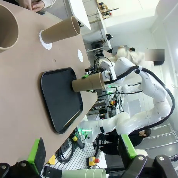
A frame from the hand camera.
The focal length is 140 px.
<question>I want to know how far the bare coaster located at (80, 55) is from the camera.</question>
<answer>Looks like 99.0 cm.</answer>
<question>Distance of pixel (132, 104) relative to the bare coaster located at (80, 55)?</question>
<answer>Approximately 191.3 cm.</answer>
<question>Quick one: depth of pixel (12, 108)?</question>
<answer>Approximately 35.2 cm.</answer>
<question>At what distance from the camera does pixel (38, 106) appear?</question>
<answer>Close to 46.5 cm.</answer>
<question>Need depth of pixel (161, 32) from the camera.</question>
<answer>398.5 cm.</answer>
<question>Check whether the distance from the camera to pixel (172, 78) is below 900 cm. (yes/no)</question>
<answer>yes</answer>
